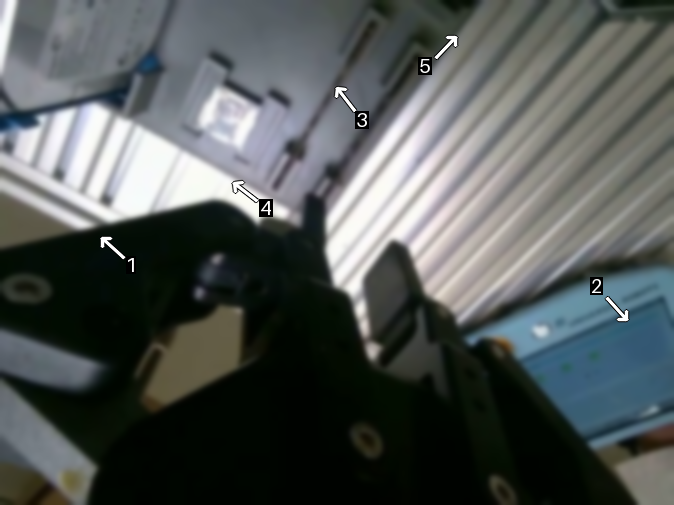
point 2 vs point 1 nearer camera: Point 1
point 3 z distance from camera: 303 millimeters
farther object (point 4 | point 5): Point 4
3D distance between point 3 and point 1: 254 millimeters
